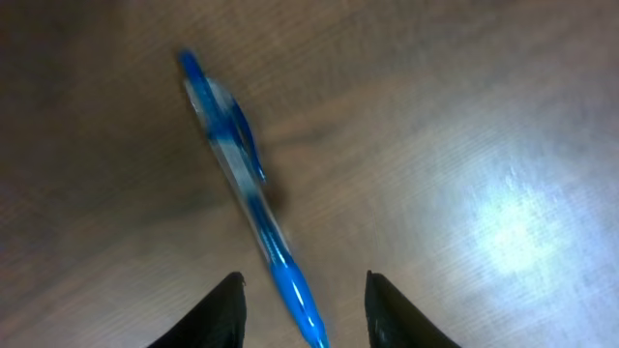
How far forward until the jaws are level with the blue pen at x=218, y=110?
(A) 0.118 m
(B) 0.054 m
B
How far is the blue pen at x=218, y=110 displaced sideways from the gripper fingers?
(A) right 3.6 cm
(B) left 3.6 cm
B
